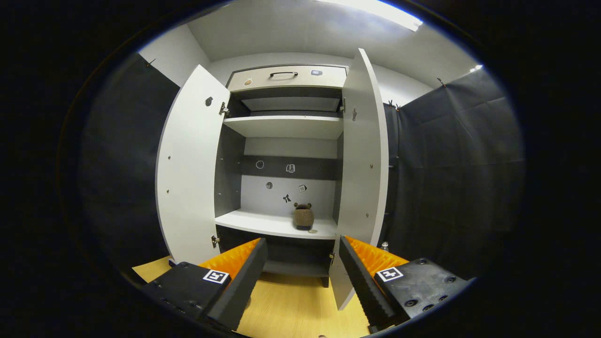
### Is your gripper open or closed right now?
It is open.

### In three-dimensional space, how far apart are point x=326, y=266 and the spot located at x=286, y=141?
About 70.4 cm.

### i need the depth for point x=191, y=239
About 32.4 cm.

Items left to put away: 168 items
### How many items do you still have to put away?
I still have 168 items to put away.

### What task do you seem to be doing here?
I seem to be reaching toward an open cabinet, perhaps to handle the brown item on its shelf.

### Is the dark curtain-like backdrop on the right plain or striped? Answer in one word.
Plain

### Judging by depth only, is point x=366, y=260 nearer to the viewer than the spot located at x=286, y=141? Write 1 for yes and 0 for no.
1

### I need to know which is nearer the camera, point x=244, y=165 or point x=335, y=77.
Point x=335, y=77.

